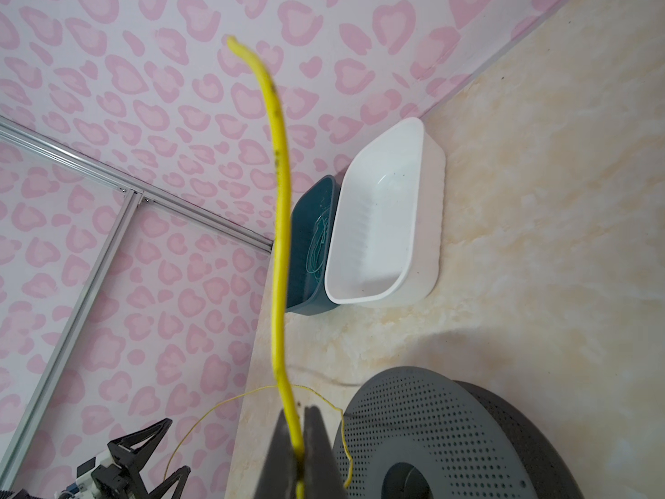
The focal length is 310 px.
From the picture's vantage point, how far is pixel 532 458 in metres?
0.219

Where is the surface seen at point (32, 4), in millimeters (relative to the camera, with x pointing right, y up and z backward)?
(-479, 367, -435)

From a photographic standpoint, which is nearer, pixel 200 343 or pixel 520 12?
pixel 520 12

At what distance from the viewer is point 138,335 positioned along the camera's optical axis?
679 millimetres

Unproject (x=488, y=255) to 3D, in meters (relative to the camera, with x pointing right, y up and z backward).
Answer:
(0.162, -0.006, -0.344)

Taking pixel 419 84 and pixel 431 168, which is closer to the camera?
pixel 431 168

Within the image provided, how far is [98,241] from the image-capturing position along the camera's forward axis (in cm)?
68.3

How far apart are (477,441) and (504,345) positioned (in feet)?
0.338

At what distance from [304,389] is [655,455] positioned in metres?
0.410

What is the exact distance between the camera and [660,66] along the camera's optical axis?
0.941 feet

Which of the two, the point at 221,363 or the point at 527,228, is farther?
the point at 221,363

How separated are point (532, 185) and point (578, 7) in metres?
0.199

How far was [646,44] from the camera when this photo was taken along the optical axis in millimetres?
301

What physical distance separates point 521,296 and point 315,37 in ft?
1.385

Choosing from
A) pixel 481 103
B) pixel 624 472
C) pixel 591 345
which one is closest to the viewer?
pixel 624 472

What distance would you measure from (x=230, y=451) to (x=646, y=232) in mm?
829

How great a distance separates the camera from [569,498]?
0.215 meters

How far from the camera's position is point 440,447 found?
243 mm

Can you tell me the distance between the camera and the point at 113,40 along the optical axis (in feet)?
1.563

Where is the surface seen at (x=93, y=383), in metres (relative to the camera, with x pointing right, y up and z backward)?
(-0.519, -0.272, -0.601)

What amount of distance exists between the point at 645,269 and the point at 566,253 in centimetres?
4.9

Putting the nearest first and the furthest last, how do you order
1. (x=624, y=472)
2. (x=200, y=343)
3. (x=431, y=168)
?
(x=624, y=472), (x=431, y=168), (x=200, y=343)

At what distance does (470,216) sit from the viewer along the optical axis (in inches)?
14.93
